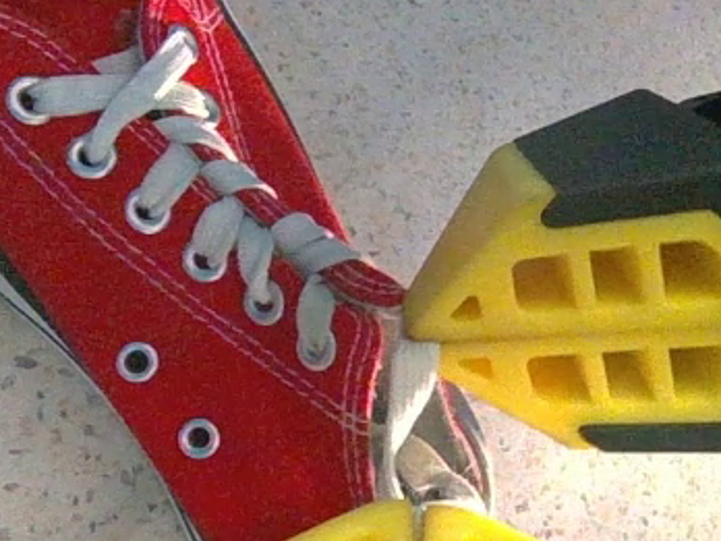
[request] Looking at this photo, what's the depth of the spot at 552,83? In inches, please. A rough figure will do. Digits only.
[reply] 13
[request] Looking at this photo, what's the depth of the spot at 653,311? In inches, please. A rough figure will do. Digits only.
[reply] 5
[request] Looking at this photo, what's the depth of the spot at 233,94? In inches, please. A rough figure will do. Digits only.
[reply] 8
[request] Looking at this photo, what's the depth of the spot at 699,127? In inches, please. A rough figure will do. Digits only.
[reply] 5
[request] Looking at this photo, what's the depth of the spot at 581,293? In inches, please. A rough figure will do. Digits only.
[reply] 5
